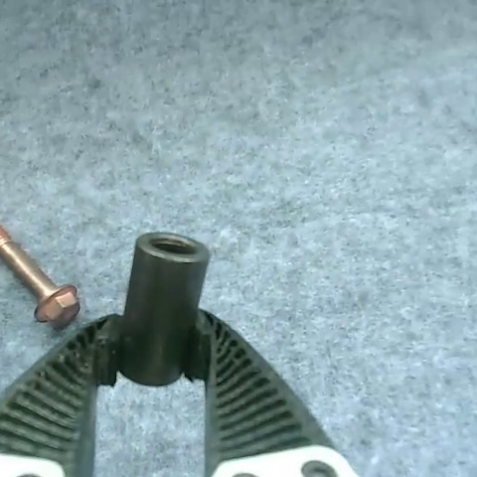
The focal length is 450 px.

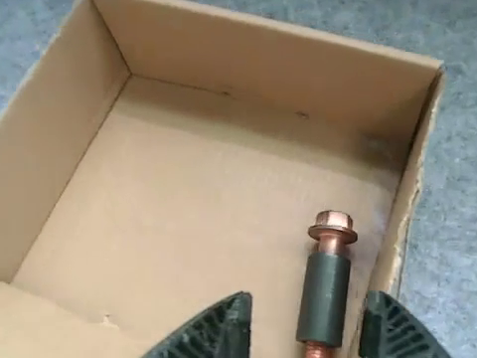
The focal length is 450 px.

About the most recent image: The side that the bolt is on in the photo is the right.
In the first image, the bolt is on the left.
